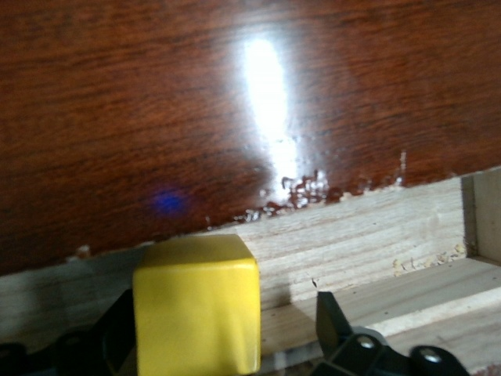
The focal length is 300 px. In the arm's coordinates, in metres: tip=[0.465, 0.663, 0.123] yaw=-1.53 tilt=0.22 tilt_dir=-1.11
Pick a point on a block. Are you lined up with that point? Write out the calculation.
Block: pixel (196, 306)
Where the gripper would land: (232, 299)
Gap right in the image ≈ -0.020 m
Gap up in the image ≈ 0.018 m, ignoring height (the point only appears below the landing spot because of the viewpoint)
Image right, in the arm's axes = (cos(yaw), sin(yaw)) = (cos(-1.53), sin(-1.53)) = (0.041, -0.999)
Image up, in the arm's axes = (-sin(yaw), cos(yaw)) = (0.999, 0.041)
Move = gap right · image right + gap up · image up = -0.020 · (0.041, -0.999) + 0.018 · (0.999, 0.041) = (0.017, 0.021) m
New position = tip + move = (0.465, 0.663) + (0.017, 0.021) = (0.482, 0.684) m
Distance to move = √(0.017² + 0.021²) = 0.027 m
Lined up (within 0.02 m)? 0.027 ≥ 0.02, so no
